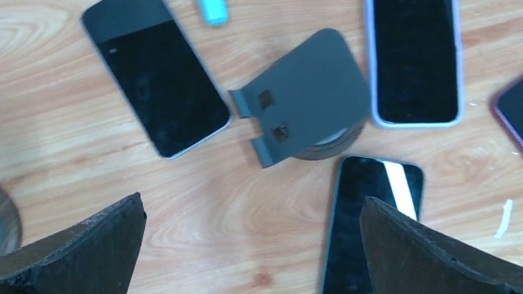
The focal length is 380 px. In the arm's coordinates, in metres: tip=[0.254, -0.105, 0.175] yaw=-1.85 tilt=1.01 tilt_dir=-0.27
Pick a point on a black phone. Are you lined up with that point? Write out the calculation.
Black phone: at (370, 177)
Spot straight below the gripper: (256, 202)
Offset right in the image ≈ 0.093 m
Offset up in the image ≈ 0.021 m
Image right, in the arm's axes = (cos(yaw), sin(yaw)) = (cos(-1.85), sin(-1.85)) = (-0.276, -0.961)
Image up, in the arm's axes = (-sin(yaw), cos(yaw)) = (0.961, -0.276)
Move = offset right × image right + offset up × image up = 0.093 × (-0.276, -0.961) + 0.021 × (0.961, -0.276) = (-0.005, -0.095) m
Target = tip + move = (0.254, -0.105) + (-0.005, -0.095) = (0.249, -0.200) m
Length of the move = √((-0.005)² + (-0.095)²) = 0.095 m
Lined up (within 0.02 m)? 0.095 ≥ 0.02, so no
